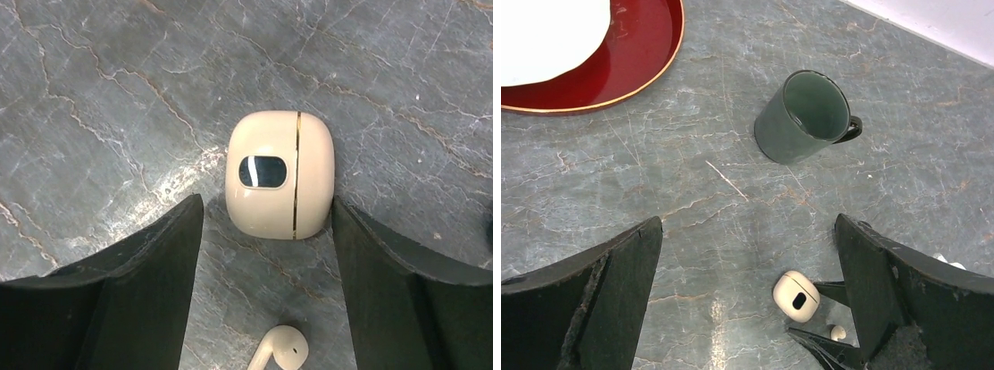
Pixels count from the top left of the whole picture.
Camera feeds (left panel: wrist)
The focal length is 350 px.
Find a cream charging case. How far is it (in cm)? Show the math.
Location: (279, 175)
Endpoints: (277, 238), (283, 111)
Apparent size = sqrt((283 - 277)^2 + (238 - 111)^2) = 127 px
True size ≈ 5.2 cm
Distance from the camera = focal length * true size / apparent size = 350 * 5.2 / 127 = 14.3 cm
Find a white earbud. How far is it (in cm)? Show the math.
Location: (278, 354)
Endpoints: (258, 347), (308, 347)
Apparent size = 308 - 258 = 50 px
True size ≈ 2.1 cm
Distance from the camera = focal length * true size / apparent size = 350 * 2.1 / 50 = 14.7 cm
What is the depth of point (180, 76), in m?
0.17
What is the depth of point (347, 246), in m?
0.12
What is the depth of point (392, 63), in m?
0.16
